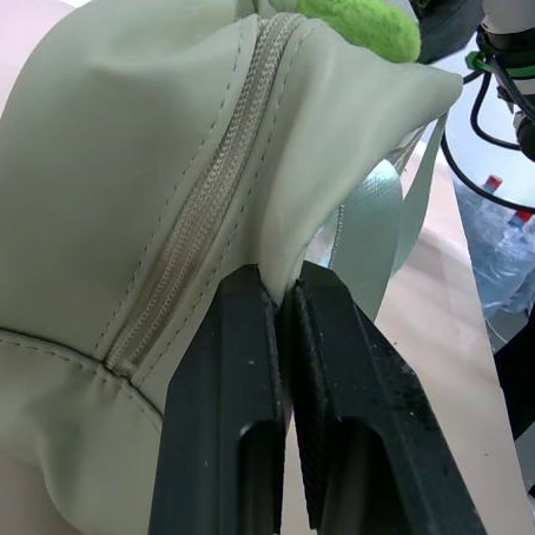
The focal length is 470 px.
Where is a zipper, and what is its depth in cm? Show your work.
Pixel: (190, 240)
Edge pixels: (125, 375), (289, 15)
Apparent size = √((289 - 125)² + (375 - 15)²) = 396 px
Physical size ≈ 9.1 cm
Distance from the camera = focal length · physical size / apparent size = 470 · 9.1 / 396 = 10.8 cm
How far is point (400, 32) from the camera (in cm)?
12.4
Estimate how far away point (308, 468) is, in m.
0.069
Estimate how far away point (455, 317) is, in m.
0.342
